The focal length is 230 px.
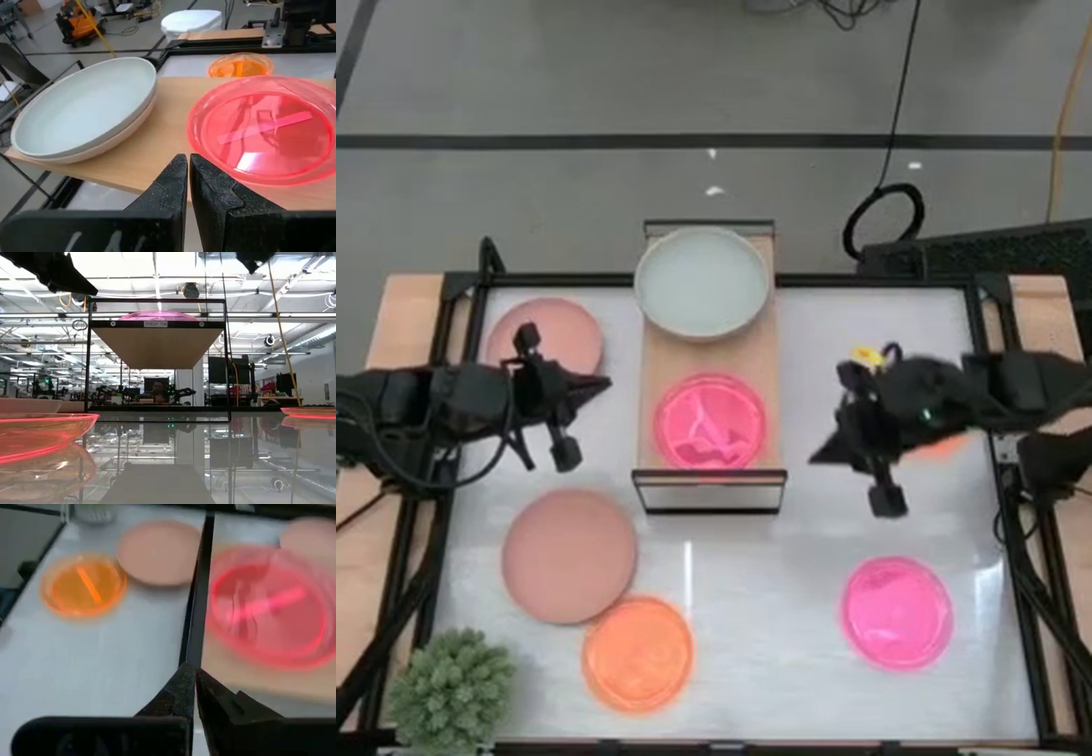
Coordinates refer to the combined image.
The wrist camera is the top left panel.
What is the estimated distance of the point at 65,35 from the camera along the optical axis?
11.604ft

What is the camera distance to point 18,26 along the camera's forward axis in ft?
14.90

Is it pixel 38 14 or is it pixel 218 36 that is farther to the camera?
pixel 38 14

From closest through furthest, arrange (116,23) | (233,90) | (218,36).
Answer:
(233,90), (218,36), (116,23)

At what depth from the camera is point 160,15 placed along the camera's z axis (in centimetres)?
382.1

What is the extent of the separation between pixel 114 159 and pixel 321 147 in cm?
20.7

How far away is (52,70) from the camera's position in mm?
3060

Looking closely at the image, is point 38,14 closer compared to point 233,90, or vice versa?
point 233,90

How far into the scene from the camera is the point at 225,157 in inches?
8.75

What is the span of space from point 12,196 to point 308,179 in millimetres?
2136

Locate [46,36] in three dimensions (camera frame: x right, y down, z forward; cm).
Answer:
(-234.7, -172.9, 433.3)

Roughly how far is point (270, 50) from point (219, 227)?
0.66 metres

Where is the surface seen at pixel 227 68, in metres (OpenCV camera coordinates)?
(0.160, -0.156, 0.615)

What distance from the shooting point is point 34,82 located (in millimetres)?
2566

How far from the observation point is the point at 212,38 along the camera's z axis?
76.1cm

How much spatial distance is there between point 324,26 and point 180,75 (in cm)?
40.9

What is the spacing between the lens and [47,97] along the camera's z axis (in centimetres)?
33.2
